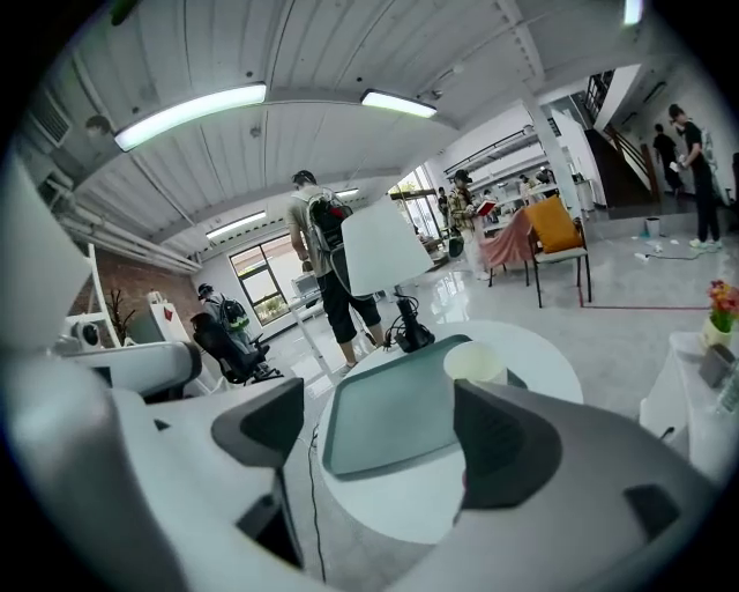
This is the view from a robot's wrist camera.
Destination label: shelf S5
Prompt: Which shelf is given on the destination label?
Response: Shelf S5

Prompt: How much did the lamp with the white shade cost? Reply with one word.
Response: Unknown

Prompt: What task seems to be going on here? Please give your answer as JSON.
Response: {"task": "a gripper appears to be handling items at a round table"}

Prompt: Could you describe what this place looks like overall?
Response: It's a bright, open indoor space with a white ribbed ceiling, long ceiling lights and a shiny pale floor. Several people are standing around, some wearing backpacks, and there are chairs and a staircase in the background. In front, gripper jaws reach over a round white table.

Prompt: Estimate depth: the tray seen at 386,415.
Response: 0.28 m.

